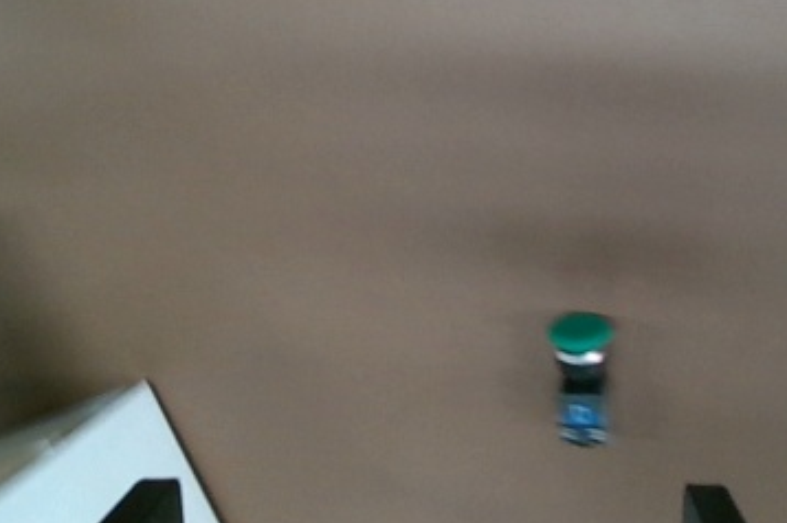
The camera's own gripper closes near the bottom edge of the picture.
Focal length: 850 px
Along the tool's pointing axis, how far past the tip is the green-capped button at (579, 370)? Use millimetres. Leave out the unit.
345
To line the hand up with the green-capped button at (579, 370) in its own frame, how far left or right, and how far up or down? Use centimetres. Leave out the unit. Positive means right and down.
(6.3, 8.6)
